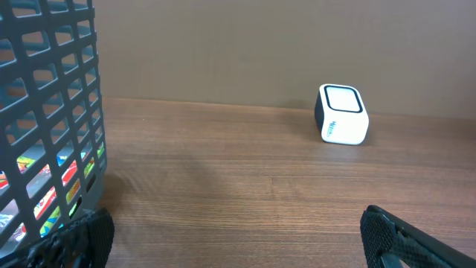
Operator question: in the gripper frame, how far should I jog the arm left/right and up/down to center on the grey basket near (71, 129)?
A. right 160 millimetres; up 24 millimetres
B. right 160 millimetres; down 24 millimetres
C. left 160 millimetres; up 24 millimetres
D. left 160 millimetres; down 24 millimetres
D
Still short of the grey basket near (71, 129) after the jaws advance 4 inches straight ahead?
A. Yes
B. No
A
